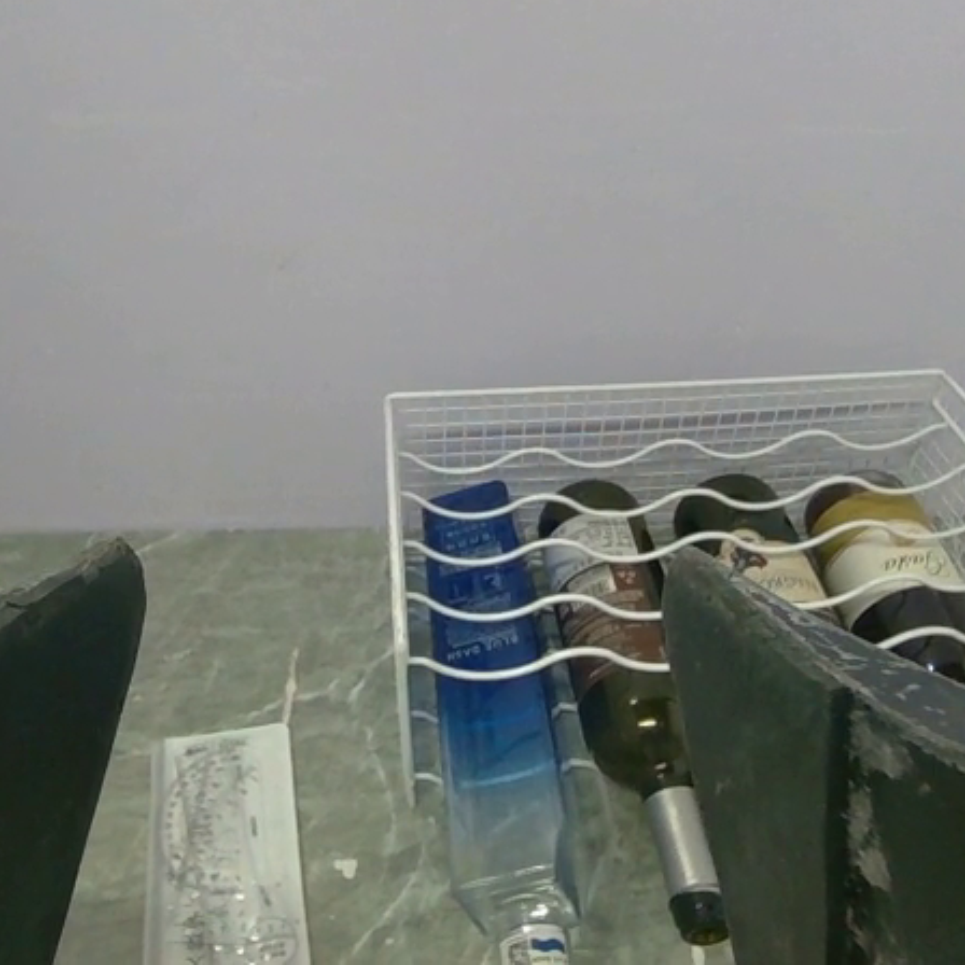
how much distance between gripper fingers and the black cap near (698, 927)
I need it in m. No need to be exact. Number only.

0.37

The blue bottle: nearer than 0.2 meters to the end effector's fingertips?

no

